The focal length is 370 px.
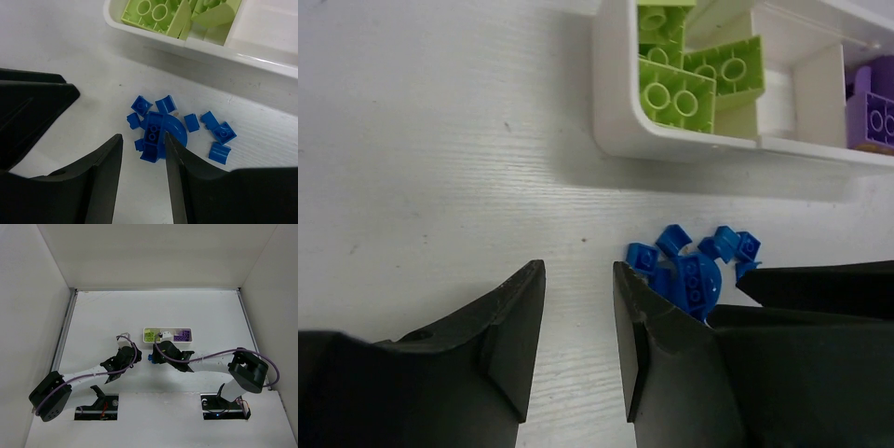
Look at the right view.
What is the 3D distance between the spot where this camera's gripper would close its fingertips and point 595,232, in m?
0.059

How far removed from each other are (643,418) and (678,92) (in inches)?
6.01

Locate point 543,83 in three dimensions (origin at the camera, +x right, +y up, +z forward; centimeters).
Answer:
(-3.0, 8.0, 19.9)

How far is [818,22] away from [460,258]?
10.11 inches

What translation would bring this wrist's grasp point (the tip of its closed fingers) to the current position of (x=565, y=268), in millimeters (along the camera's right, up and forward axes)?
(-12, -5, 48)

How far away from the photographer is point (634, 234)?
217mm

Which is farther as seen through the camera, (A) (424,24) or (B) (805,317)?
(A) (424,24)

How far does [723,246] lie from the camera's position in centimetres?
22.8

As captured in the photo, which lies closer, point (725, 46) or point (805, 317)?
point (805, 317)

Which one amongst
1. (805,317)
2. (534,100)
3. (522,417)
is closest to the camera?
(522,417)

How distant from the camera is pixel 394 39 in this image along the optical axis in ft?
0.552

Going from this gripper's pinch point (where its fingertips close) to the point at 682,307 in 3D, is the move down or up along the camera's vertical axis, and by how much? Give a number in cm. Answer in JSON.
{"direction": "down", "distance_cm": 2.8}

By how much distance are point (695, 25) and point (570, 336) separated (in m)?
0.202

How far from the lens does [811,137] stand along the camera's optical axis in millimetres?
269

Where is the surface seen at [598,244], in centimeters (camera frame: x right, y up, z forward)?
(0.0, -0.8, 20.7)

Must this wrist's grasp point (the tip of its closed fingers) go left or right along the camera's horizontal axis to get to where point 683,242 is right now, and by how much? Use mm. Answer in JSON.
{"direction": "right", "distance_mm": 58}

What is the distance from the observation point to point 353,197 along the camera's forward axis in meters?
0.158

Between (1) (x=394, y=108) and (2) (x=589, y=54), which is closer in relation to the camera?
(1) (x=394, y=108)

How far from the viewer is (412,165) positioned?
16.9 centimetres

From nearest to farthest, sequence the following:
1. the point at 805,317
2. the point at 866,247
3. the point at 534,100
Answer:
the point at 805,317
the point at 534,100
the point at 866,247

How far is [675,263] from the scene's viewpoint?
210 mm

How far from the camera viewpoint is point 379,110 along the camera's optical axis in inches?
6.46

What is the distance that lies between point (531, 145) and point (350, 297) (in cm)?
11.0

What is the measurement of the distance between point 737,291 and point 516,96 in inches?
7.38

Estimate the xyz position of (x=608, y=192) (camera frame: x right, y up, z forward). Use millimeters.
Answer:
(6, 22, 212)

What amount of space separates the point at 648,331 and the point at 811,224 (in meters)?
0.263

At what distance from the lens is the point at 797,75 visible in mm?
277
